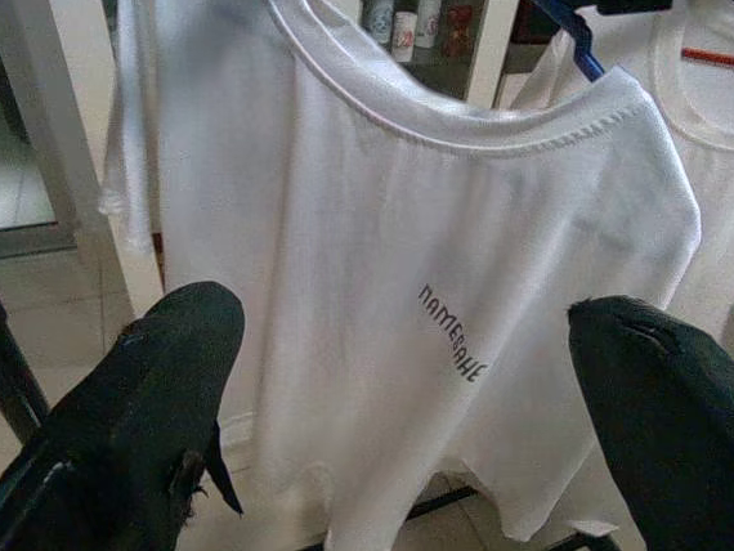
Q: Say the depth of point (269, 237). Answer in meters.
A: 0.398
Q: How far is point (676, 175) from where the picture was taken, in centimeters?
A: 24.6
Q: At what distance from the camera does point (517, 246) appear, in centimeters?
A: 29.7
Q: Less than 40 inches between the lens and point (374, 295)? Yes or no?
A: Yes
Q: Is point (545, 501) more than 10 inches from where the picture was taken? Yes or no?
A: Yes
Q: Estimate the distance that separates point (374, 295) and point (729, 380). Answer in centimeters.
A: 32.1
